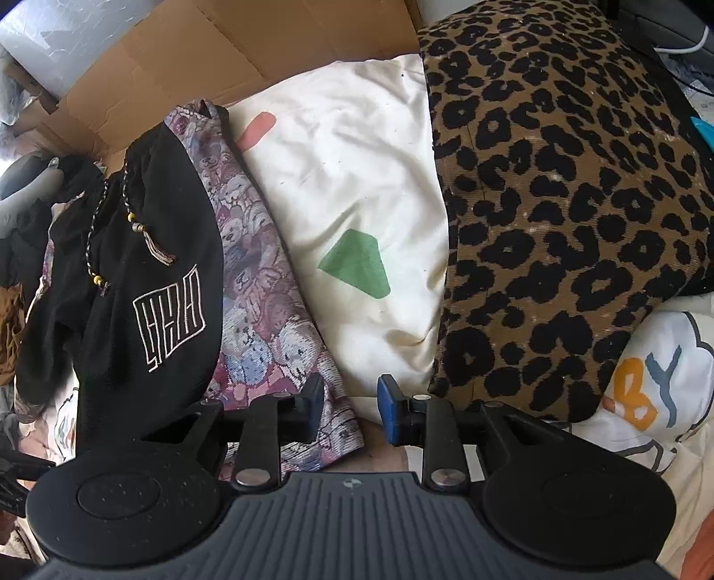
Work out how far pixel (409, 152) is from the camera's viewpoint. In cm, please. 24.9 cm
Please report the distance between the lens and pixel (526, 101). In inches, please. 6.0 in
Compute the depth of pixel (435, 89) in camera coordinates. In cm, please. 18.6 cm
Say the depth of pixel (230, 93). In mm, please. 425 mm
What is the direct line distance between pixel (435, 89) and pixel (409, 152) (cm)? 6.8 cm
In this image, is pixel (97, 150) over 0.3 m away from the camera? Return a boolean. true
